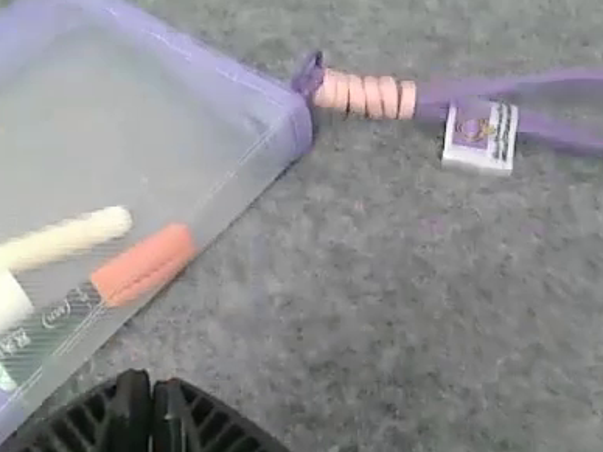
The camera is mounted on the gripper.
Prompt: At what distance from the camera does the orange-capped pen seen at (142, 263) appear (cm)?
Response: I'd say 24.9 cm.

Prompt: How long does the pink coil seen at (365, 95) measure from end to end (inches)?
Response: It comes to about 1.7 in.

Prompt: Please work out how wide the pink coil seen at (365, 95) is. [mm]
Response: Somewhere near 16 mm.

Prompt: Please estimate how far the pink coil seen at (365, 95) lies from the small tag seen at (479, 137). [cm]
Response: It's about 5.1 cm.

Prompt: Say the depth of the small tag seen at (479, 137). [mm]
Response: Depth: 295 mm.

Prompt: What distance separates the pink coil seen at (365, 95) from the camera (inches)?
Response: Roughly 11.7 in.

